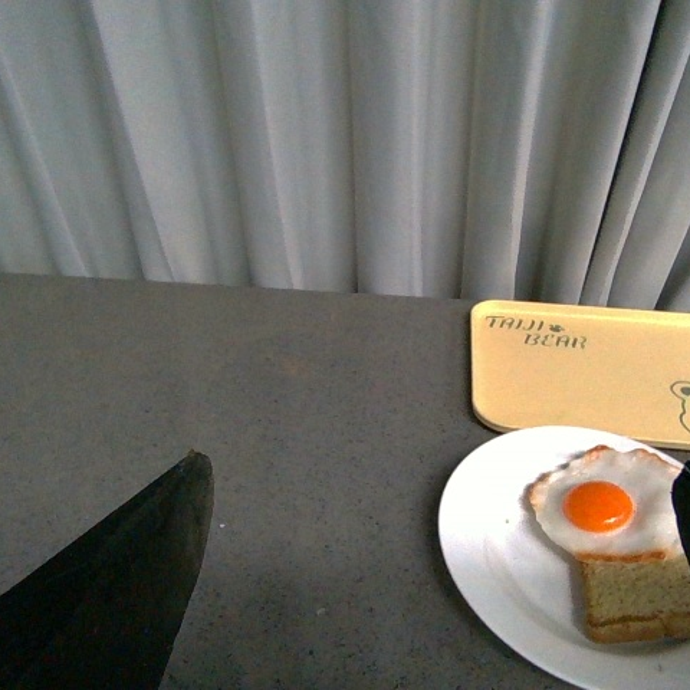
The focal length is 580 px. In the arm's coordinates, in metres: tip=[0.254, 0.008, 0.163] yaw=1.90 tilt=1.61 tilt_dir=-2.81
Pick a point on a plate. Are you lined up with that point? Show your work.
Plate: at (496, 554)
Going straight down, the gripper lands: below the picture
Offset right in the picture ~ 0.069 m
Offset up in the picture ~ 0.191 m
Picture right, in the arm's axes = (cos(yaw), sin(yaw)) = (cos(1.90), sin(1.90)) = (-0.323, 0.946)
Picture up, in the arm's axes = (-sin(yaw), cos(yaw)) = (-0.946, -0.323)
Move = offset right * picture right + offset up * picture up = 0.069 * (-0.323, 0.946) + 0.191 * (-0.946, -0.323) = (-0.203, 0.004) m
Goal = tip + move = (0.254, 0.008) + (-0.203, 0.004) = (0.051, 0.012) m
Distance to move = sqrt((-0.203)**2 + 0.004**2) = 0.203 m
Lined up (within 0.02 m)? 0.203 >= 0.02, so no
